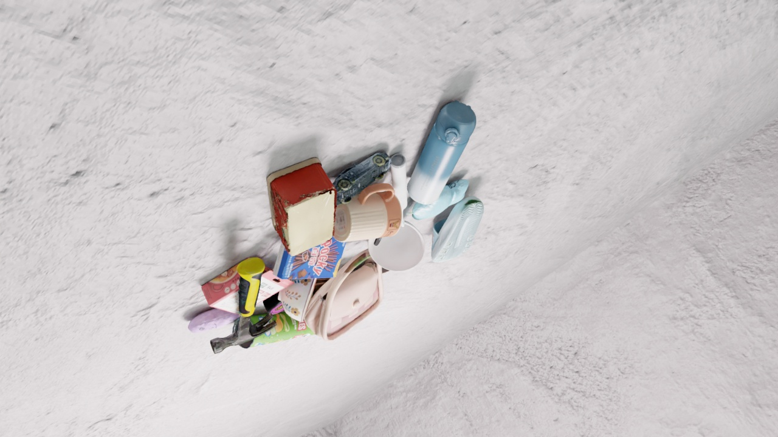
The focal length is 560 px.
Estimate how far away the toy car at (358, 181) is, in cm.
89.3
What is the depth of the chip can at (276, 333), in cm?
127.8
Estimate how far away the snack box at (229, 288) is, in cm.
102.0
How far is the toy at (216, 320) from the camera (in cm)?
108.6
